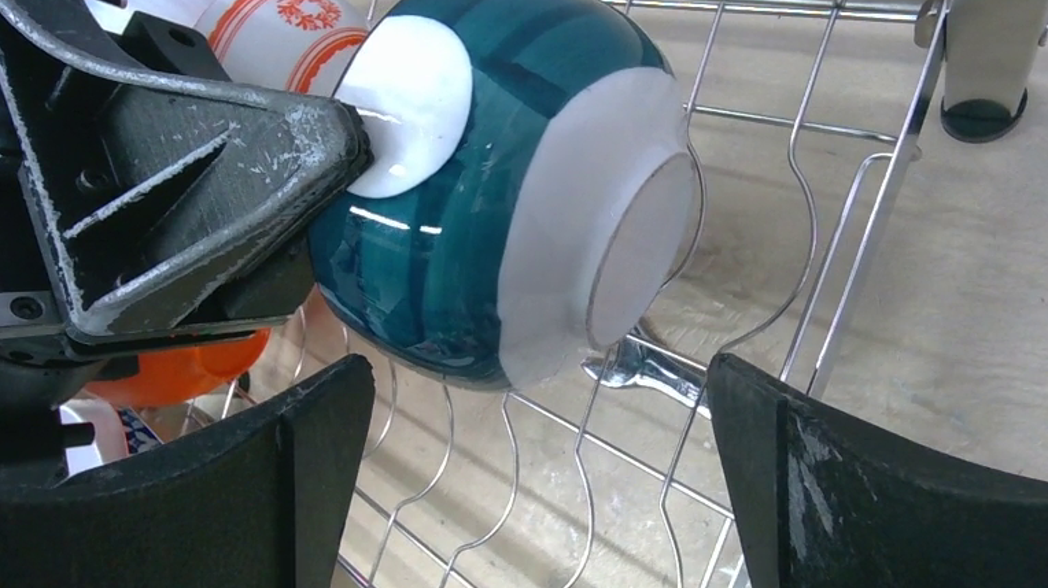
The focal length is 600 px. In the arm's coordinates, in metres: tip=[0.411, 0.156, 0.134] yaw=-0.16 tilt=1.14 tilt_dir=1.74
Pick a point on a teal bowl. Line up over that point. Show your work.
Teal bowl: at (497, 252)
Spot straight below the gripper: (539, 365)
Error right in the image ≈ 0.010 m (measured in the arm's xy plane; from this camera angle, the point appears left of the landing spot)
Error up in the image ≈ 0.022 m
Image right, in the arm's axes = (cos(yaw), sin(yaw)) = (cos(-0.16), sin(-0.16)) = (0.987, -0.159)
Image up, in the arm's axes = (-sin(yaw), cos(yaw)) = (0.159, 0.987)
Move = error right · image right + error up · image up = 0.010 · (0.987, -0.159) + 0.022 · (0.159, 0.987) = (0.013, 0.020) m
Goal = tip + move = (0.411, 0.156) + (0.013, 0.020) = (0.424, 0.176) m
Length of the move = √(0.013² + 0.020²) = 0.024 m
Lined up before moving (within 0.02 m)? 0.024 ≥ 0.02, so no
